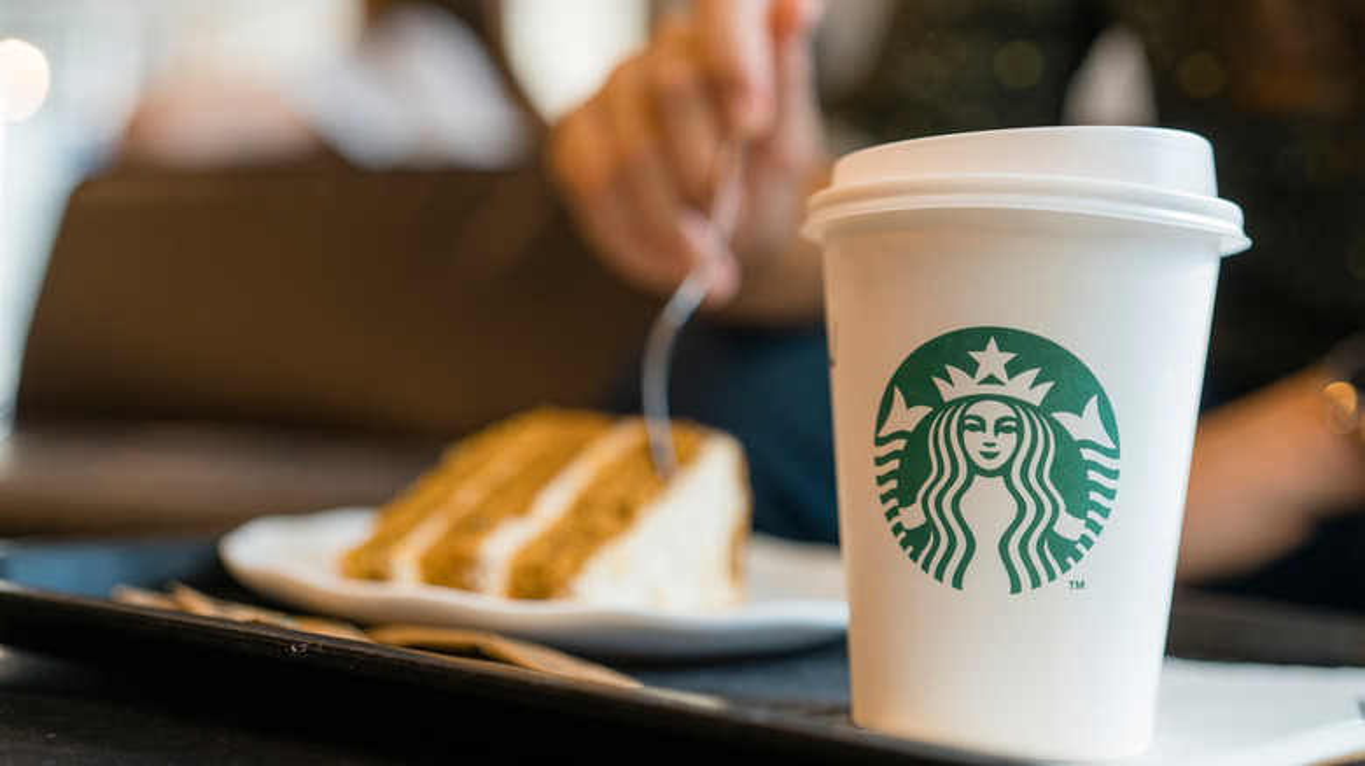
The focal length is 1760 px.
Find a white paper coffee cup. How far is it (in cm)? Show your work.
Location: (1019, 422)
Opposite edges: (998, 752), (1035, 128)
Span in pixels = sqrt((1035 - 998)^2 + (752 - 128)^2) = 625 px
Actual span: about 12.6 cm
Depth = focal length * actual span / span in pixels = 1760 * 12.6 / 625 = 35.5 cm
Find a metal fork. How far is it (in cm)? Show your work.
Location: (686, 305)
Opposite edges: (655, 469), (735, 140)
Span in pixels = sqrt((735 - 655)^2 + (469 - 140)^2) = 339 px
Actual span: about 10.6 cm
Depth = focal length * actual span / span in pixels = 1760 * 10.6 / 339 = 55.0 cm
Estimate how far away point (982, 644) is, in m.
0.35
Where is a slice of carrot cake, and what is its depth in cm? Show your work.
Location: (573, 516)
Opposite edges: (345, 555), (748, 509)
Span in pixels = sqrt((748 - 345)^2 + (555 - 509)^2) = 406 px
Actual span: about 12.2 cm
Depth = focal length * actual span / span in pixels = 1760 * 12.2 / 406 = 52.9 cm
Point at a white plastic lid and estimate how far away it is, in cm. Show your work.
Location: (1036, 179)
Opposite edges: (816, 193), (1215, 182)
Span in pixels = sqrt((1215 - 816)^2 + (193 - 182)^2) = 399 px
Actual span: about 8.0 cm
Depth = focal length * actual span / span in pixels = 1760 * 8.0 / 399 = 35.3 cm
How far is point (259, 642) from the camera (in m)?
0.34
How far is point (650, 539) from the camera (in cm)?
51.2
